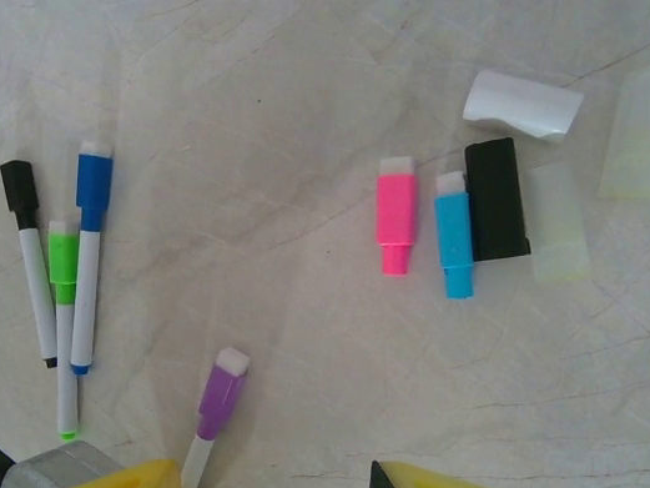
From the camera's view, if the gripper moved a little rightward, would the space between it and the pink cap at (397, 194) get larger or smaller?
smaller
If the camera had to dodge the blue cap at (453, 219), which way should it dodge, left or right?
left
Suppose the blue cap at (453, 219) and a cup placed at the exact middle of the image trade positions. Which way does the blue cap at (453, 219) travel, left or right?
left
Say the black cap at (18, 174) is blown leftward. Does it drift toward the edge or the middle of the image?
the edge
Suppose each object is pasted where the other one was. Is the black cap at (18, 174) now to the left or right of the pink cap at (397, 194)?
right
